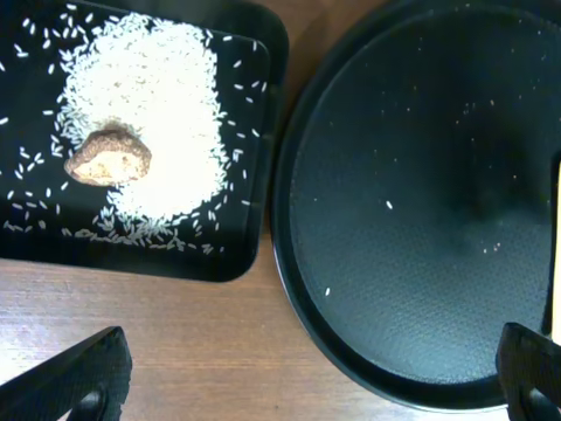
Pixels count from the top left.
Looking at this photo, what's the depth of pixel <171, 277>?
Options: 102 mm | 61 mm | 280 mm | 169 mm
280 mm
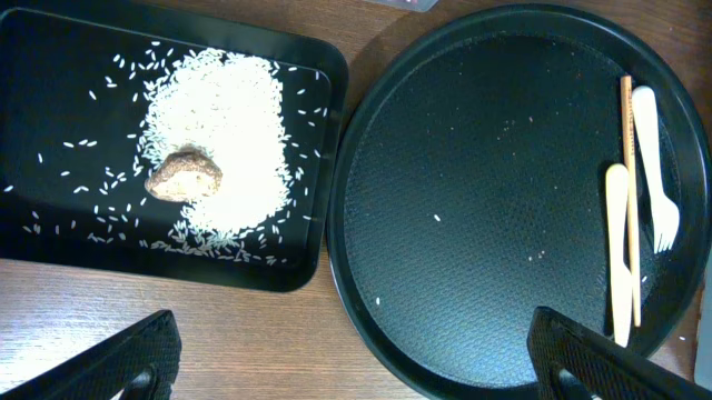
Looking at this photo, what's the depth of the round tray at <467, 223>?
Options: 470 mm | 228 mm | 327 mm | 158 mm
327 mm
